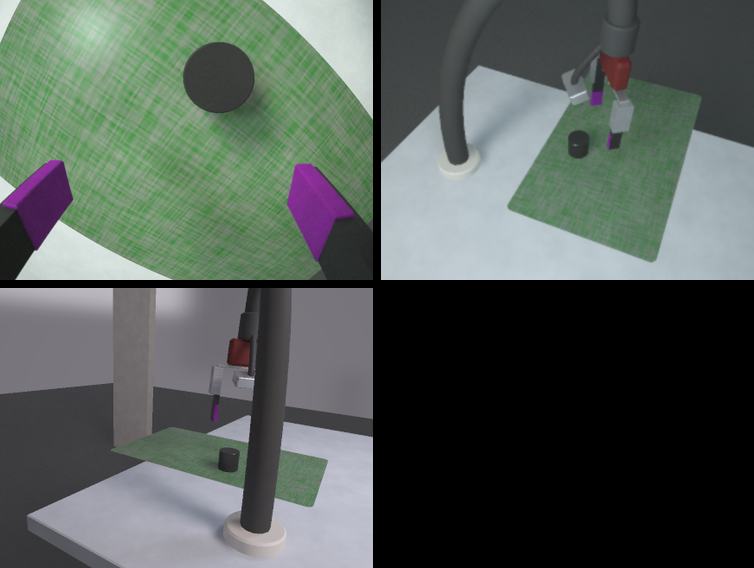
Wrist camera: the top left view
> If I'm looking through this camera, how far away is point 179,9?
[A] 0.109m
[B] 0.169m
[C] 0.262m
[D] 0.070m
B
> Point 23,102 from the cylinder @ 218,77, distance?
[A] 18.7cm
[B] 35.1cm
A
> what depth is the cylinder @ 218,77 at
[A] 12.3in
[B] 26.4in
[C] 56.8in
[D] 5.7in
D
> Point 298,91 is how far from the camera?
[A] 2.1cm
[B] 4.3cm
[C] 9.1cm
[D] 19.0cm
D
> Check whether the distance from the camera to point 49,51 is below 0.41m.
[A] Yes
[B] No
A
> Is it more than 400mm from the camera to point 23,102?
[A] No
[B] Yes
A
